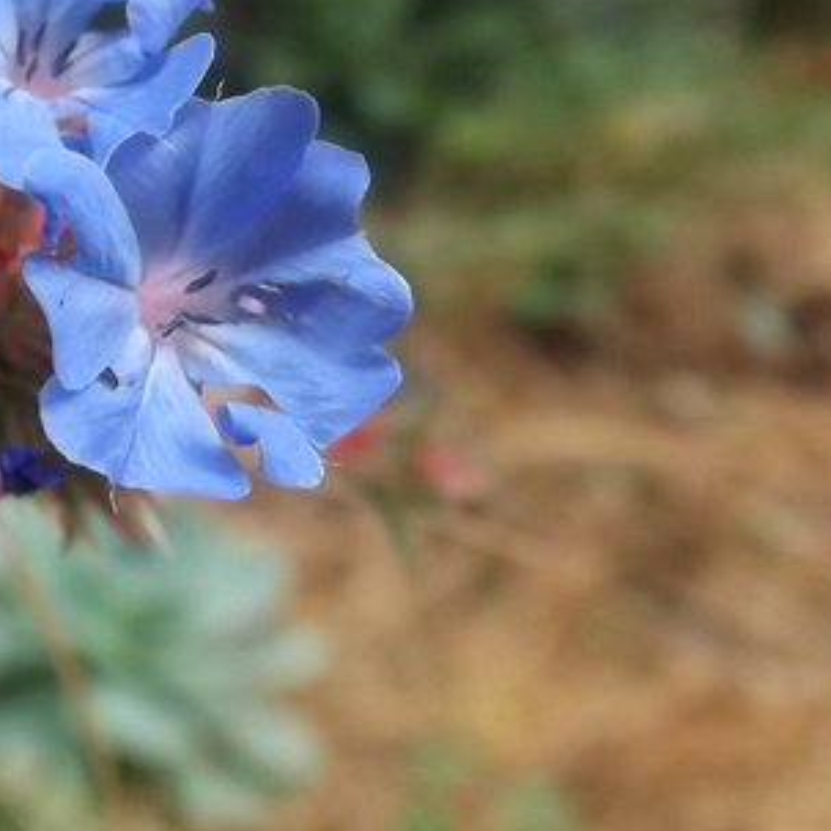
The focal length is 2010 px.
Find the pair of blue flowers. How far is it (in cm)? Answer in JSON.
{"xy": [149, 198], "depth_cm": 11.7}
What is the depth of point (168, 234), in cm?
11.9
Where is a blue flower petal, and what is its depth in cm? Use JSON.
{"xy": [297, 371], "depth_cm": 11.8}
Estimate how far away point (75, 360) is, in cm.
11.0
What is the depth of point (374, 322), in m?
0.118
